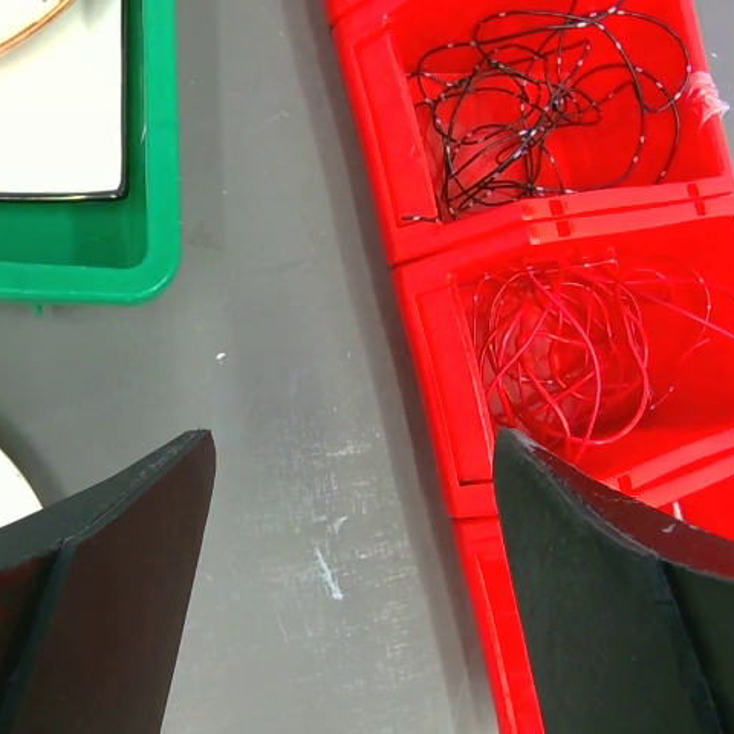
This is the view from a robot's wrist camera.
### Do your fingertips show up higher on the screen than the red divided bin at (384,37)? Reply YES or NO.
NO

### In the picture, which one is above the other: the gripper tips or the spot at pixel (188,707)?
the gripper tips

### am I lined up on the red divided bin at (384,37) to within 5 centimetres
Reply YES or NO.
YES

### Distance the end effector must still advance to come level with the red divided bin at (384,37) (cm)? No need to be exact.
21

